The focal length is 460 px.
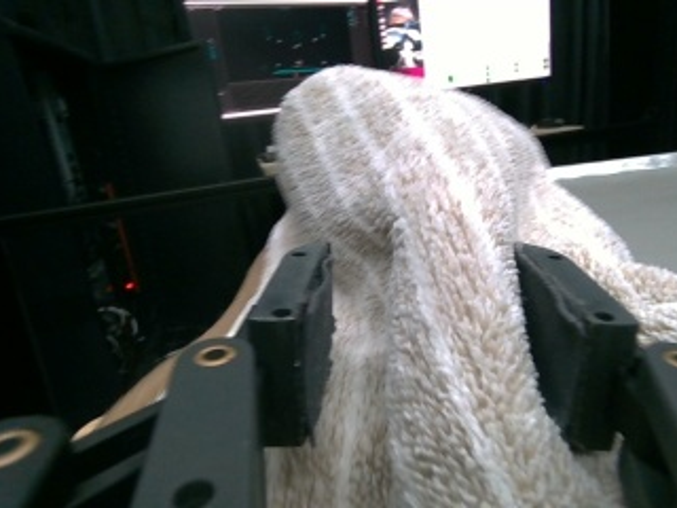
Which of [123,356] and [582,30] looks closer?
[582,30]

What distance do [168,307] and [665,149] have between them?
1798 millimetres

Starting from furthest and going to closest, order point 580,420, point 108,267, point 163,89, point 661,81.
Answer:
point 108,267 → point 163,89 → point 661,81 → point 580,420

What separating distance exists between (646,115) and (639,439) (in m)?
1.610

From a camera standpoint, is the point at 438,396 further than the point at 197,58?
No

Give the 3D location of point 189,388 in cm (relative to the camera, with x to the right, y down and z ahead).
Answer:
(-2.1, 1.9, 6.6)

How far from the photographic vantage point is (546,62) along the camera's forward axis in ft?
5.199

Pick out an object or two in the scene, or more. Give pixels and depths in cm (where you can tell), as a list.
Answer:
- towel [436, 212]
- lit monitor [479, 34]: 156.1 cm

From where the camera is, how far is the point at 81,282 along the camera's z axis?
1.297 m

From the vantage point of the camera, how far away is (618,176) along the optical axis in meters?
0.294

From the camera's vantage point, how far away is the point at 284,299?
0.081m

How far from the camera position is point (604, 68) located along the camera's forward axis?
4.258 ft

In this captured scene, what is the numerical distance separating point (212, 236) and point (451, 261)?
157.9cm

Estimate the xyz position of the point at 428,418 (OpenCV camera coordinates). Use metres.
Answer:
(0.016, 0.029, 0.079)

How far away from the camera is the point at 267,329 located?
0.248 feet

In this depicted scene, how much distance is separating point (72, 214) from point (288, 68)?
804 mm

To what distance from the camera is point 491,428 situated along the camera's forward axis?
0.077 metres

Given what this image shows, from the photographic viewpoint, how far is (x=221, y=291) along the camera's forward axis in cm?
166.2
